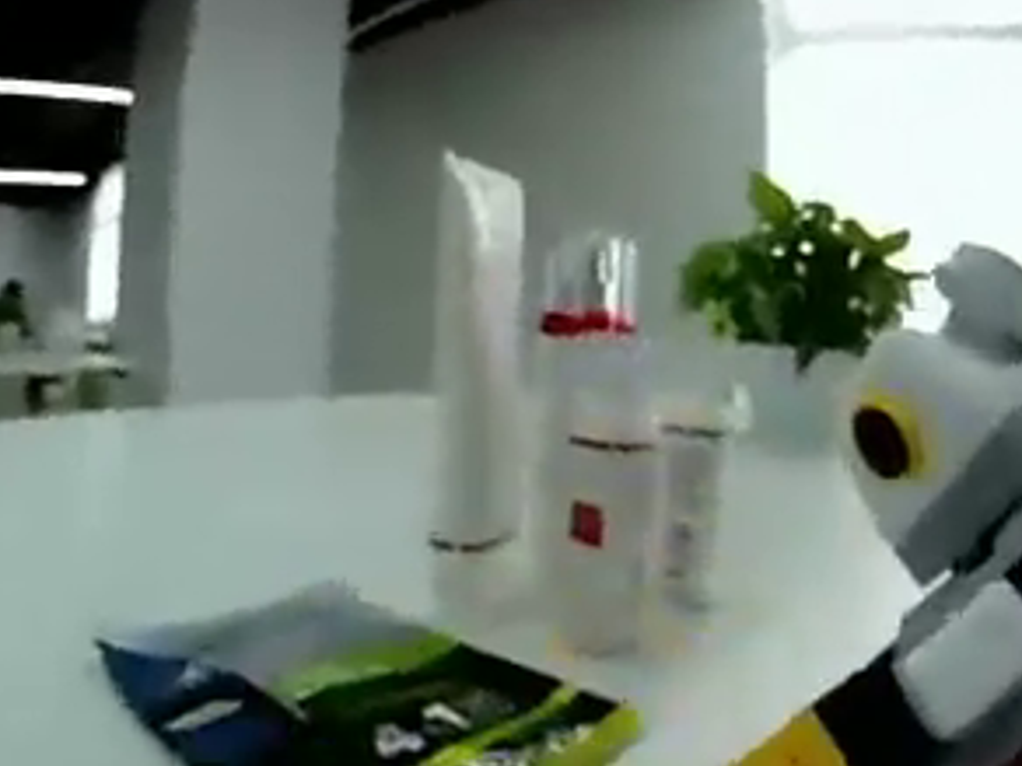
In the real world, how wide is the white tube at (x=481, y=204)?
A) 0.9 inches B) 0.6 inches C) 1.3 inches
C) 1.3 inches
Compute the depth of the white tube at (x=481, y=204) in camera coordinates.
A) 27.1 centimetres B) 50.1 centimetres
A) 27.1 centimetres
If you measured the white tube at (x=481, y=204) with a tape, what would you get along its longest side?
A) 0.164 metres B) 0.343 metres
A) 0.164 metres
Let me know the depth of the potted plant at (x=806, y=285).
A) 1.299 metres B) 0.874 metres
B) 0.874 metres
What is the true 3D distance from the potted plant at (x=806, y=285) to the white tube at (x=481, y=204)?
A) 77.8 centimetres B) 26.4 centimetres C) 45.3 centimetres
A) 77.8 centimetres
